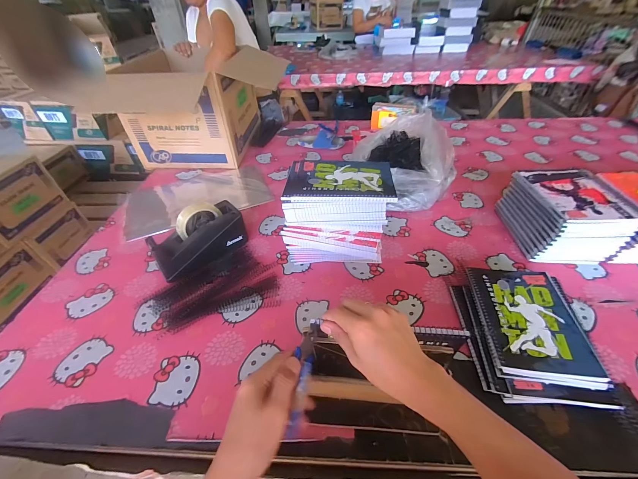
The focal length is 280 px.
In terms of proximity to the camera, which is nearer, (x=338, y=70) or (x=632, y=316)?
(x=632, y=316)

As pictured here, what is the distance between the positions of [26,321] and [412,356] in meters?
0.738

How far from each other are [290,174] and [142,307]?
0.406 m

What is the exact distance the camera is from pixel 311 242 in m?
0.576

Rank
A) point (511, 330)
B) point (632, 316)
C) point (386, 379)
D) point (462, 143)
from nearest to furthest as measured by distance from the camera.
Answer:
point (386, 379), point (511, 330), point (632, 316), point (462, 143)

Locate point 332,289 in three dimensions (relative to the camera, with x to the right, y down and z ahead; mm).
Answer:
(28, 105, 584)

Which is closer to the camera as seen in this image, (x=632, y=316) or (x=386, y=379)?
(x=386, y=379)

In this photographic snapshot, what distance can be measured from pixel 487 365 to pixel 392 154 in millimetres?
539

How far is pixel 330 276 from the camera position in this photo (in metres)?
0.609

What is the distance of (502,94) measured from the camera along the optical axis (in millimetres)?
2204

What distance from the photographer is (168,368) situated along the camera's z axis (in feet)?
1.548

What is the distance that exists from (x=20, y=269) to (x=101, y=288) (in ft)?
4.594

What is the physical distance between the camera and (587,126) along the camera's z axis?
115.2 centimetres

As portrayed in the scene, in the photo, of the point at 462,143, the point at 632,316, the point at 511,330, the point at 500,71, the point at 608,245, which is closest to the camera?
the point at 511,330

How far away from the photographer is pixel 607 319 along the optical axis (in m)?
0.523

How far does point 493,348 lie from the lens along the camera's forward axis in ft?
1.428

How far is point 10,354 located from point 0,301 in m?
1.343

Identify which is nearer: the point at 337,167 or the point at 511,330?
the point at 511,330

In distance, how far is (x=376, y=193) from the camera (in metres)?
0.527

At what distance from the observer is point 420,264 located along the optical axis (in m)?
0.626

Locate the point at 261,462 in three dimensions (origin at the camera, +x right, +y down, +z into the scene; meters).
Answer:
(-0.052, 0.202, 0.252)

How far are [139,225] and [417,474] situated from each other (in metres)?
0.822

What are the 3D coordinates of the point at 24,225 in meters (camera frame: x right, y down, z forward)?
(-1.570, -0.074, 1.478)
